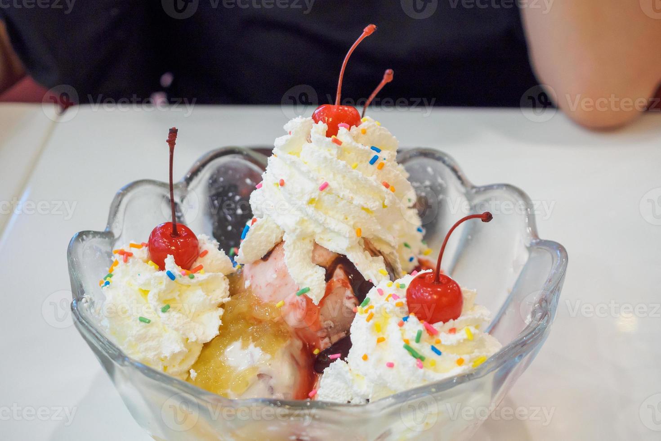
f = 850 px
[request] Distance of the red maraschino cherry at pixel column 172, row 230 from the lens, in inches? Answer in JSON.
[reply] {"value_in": 13.0}
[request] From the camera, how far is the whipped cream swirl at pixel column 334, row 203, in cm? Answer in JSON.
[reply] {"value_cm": 32.6}
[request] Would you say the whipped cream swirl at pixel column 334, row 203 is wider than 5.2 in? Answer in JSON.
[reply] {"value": false}
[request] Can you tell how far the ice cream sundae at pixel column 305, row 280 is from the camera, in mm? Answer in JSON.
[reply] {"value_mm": 325}
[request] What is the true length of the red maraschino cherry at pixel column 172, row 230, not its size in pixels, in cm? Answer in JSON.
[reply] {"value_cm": 5.2}
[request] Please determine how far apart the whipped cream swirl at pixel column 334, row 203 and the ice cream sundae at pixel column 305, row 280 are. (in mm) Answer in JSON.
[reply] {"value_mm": 31}
